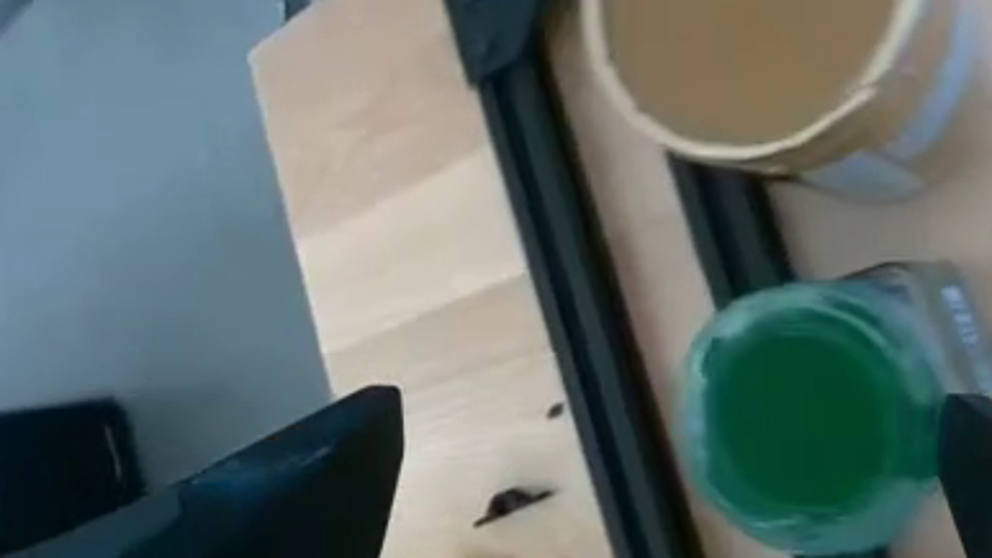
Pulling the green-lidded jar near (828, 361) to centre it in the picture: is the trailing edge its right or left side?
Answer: Right
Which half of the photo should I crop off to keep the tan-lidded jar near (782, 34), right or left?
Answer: Left
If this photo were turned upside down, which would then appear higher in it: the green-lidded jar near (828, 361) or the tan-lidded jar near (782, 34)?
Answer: The green-lidded jar
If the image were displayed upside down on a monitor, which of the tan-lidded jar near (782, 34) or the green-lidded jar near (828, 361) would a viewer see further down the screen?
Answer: The tan-lidded jar
